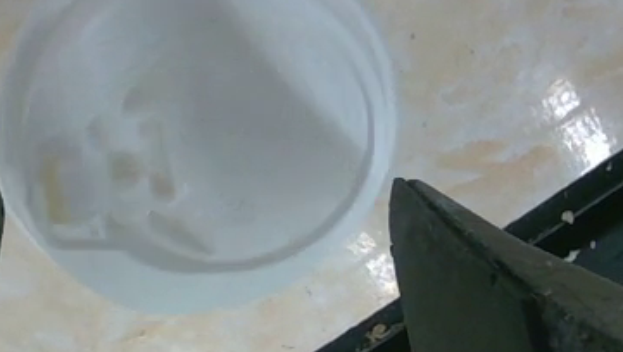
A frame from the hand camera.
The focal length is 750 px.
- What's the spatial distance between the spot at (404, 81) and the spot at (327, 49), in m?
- A straight line from the spot at (404, 81) to the spot at (327, 49) would be 0.152 m long.
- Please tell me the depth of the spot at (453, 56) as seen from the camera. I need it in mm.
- The depth of the spot at (453, 56) is 304 mm.
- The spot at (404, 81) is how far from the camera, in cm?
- Seen from the camera, the spot at (404, 81) lies at a depth of 30.4 cm.
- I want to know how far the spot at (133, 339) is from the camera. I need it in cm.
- The depth of the spot at (133, 339) is 33.6 cm.
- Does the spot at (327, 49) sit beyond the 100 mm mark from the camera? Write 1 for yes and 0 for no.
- 1
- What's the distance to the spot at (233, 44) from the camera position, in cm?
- The z-distance from the camera to the spot at (233, 44) is 15.1 cm.
